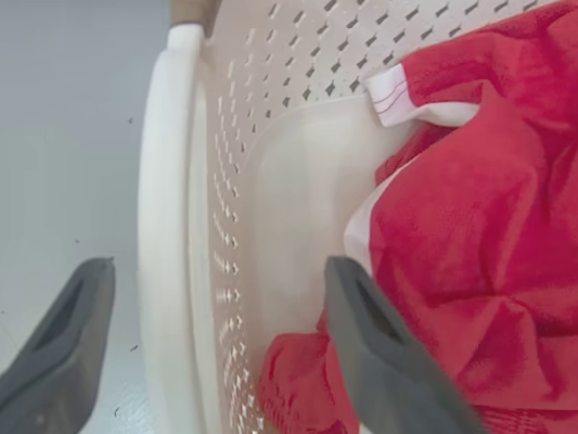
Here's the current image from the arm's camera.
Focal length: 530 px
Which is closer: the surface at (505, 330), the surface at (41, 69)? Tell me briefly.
The surface at (505, 330) is nearer the lens.
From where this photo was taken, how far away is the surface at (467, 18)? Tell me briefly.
Approximately 21.9 centimeters.
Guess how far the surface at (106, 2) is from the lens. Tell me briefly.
28.8 centimeters from the camera.
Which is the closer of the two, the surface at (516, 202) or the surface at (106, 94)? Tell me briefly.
It's the surface at (516, 202).
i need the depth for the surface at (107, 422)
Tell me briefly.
Roughly 25.8 centimeters from the viewpoint.
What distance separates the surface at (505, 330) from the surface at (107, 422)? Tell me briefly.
Approximately 19.1 centimeters.
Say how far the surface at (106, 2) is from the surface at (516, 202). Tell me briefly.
They're about 23.3 centimeters apart.
